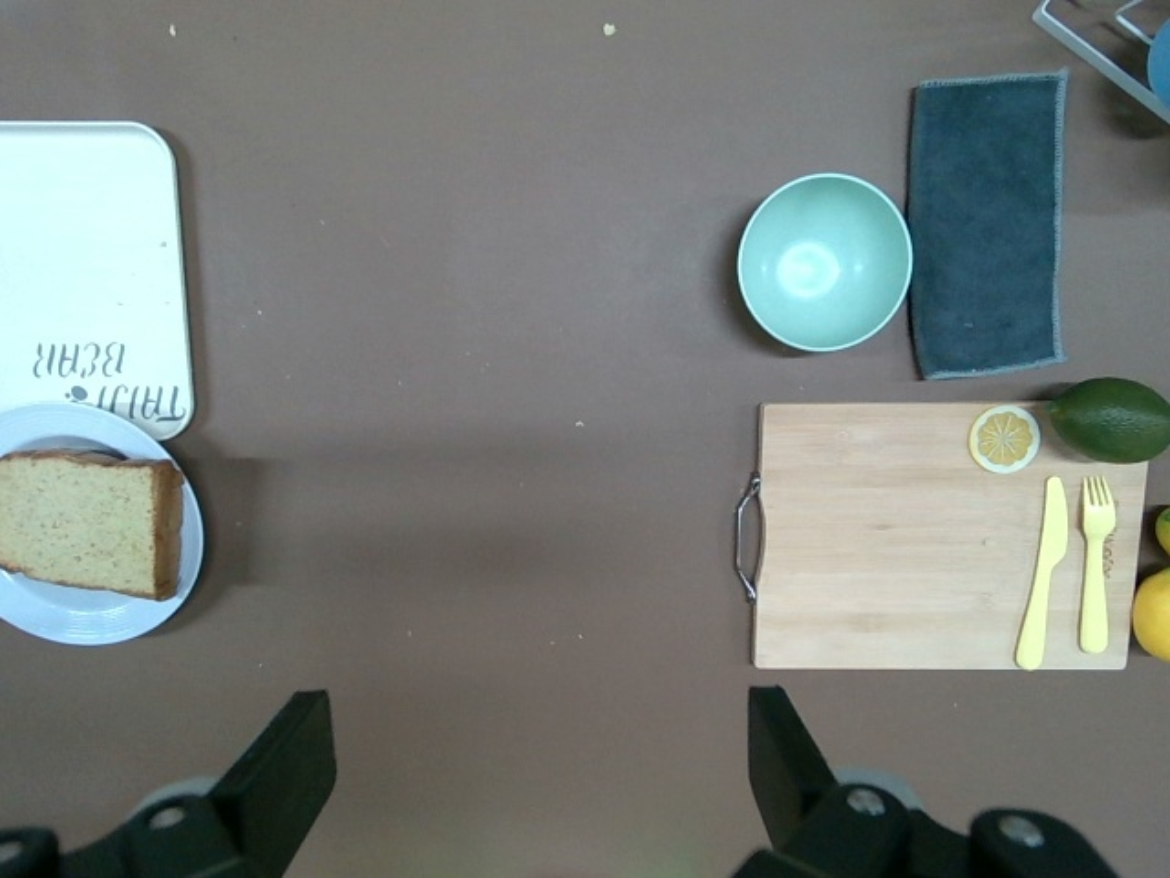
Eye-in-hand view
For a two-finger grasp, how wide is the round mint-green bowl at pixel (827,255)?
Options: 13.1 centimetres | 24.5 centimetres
13.1 centimetres
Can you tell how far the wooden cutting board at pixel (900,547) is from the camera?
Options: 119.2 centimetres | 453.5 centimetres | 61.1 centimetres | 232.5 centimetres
61.1 centimetres
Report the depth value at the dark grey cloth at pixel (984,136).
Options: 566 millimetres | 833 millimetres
566 millimetres
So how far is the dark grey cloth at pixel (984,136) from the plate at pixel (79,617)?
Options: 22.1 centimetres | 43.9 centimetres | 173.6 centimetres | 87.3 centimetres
87.3 centimetres
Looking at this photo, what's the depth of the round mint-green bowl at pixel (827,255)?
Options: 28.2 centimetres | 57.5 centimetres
57.5 centimetres
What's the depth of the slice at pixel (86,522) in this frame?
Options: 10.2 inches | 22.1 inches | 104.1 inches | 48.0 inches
22.1 inches
